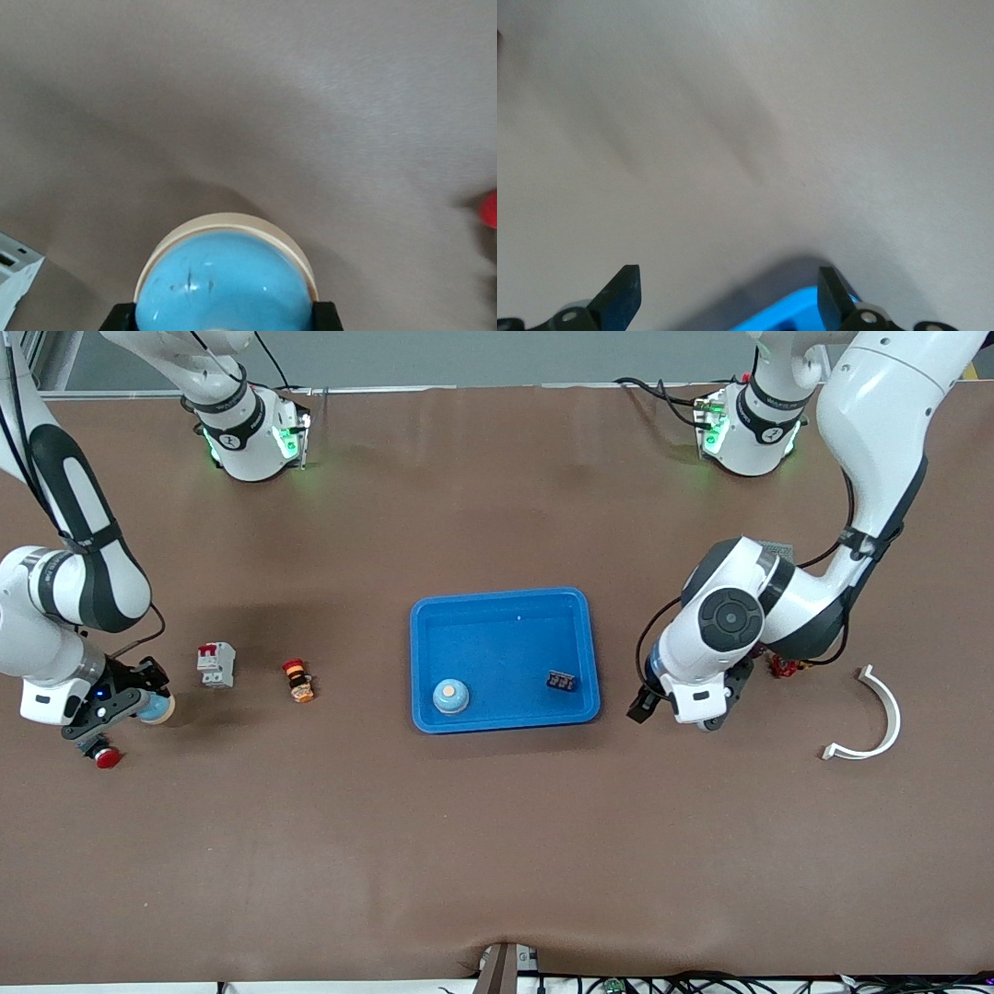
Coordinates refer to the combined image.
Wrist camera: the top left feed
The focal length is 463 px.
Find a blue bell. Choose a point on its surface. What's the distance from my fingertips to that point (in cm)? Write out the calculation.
Where the fingertips would meet: at (223, 323), depth ~ 16.4 cm
Blue bell: at (222, 325), depth ~ 13.0 cm
Ahead = object depth - fingertip depth = 13.0 - 16.4 = -3.4 cm
Right of the fingertips ~ 0.2 cm
Down from the fingertips ~ -1.2 cm
Total distance = sqrt(ahead**2 + right**2 + down**2) = sqrt((-3.4)**2 + 0.2**2 + (-1.2)**2) = 3.6 cm
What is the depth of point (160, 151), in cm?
20.1
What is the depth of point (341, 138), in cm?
19.7
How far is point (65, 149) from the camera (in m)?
0.202
